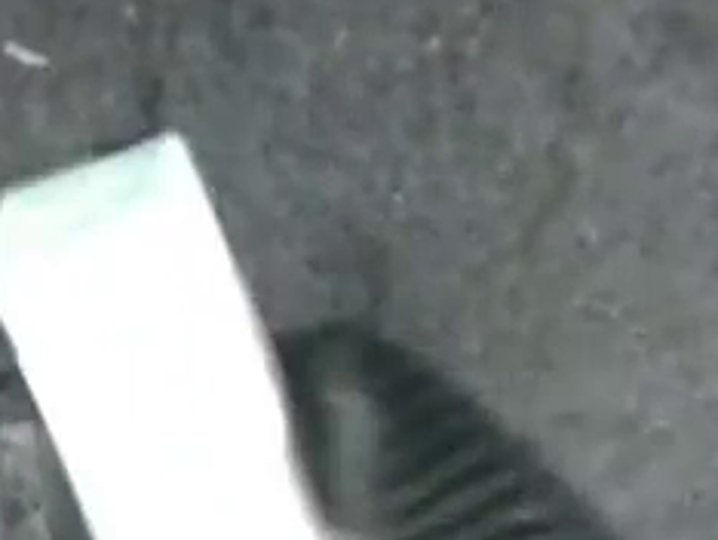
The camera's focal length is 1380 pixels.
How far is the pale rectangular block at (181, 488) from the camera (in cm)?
11.1
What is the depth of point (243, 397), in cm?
10.9
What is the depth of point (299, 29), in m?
0.113
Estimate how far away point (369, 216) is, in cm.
12.1
